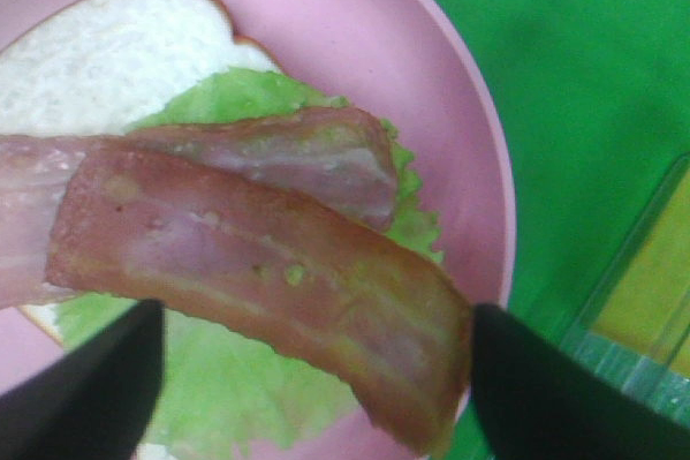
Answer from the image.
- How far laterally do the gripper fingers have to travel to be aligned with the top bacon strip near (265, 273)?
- 1.2cm left
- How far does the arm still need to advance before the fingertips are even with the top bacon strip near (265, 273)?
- Around 0.8cm
